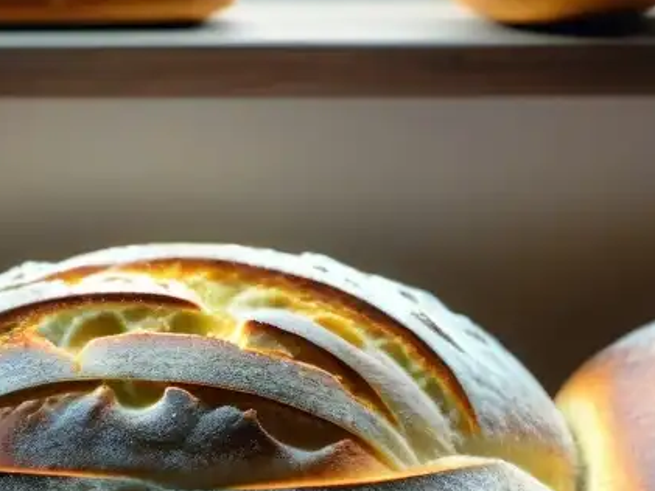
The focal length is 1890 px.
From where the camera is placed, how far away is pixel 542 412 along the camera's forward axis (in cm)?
102

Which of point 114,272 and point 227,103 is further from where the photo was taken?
point 227,103

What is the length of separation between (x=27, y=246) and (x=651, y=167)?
1.39 feet

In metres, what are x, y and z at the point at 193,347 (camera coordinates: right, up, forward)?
(-0.07, -0.05, 0.92)

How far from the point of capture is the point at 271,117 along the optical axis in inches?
49.5

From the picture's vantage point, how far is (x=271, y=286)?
1.01m

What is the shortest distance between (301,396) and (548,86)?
35cm

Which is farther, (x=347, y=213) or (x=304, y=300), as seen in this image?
(x=347, y=213)

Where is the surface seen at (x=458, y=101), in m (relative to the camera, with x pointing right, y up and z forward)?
(0.09, 0.09, 1.26)

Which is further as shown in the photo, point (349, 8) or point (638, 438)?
point (349, 8)

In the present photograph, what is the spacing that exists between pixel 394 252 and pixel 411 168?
6cm

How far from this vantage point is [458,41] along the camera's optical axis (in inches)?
46.6

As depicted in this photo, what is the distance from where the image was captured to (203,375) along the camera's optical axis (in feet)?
2.96

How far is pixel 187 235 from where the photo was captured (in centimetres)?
129

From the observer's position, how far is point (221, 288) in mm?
1020

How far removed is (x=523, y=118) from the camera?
4.13 feet

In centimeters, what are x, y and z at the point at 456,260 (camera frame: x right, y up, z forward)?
(9, -1, 130)

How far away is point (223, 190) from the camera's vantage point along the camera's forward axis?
127cm

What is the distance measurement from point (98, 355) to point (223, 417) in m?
0.08

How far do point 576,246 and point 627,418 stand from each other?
0.97 feet
